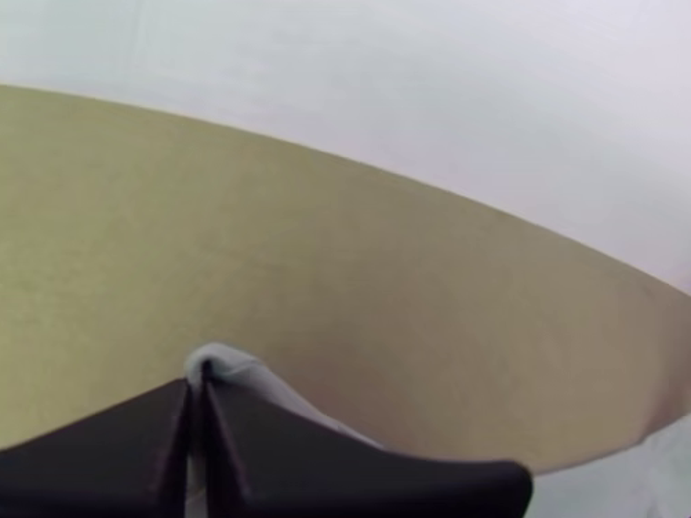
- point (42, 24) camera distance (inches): 10.8
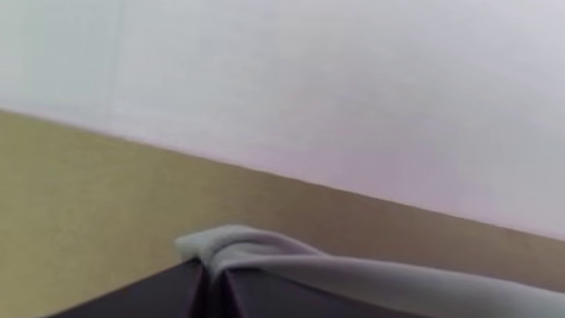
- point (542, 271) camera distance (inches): 13.4
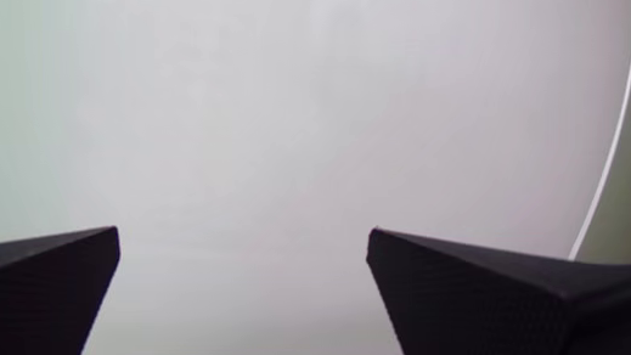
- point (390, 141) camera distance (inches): 24.4
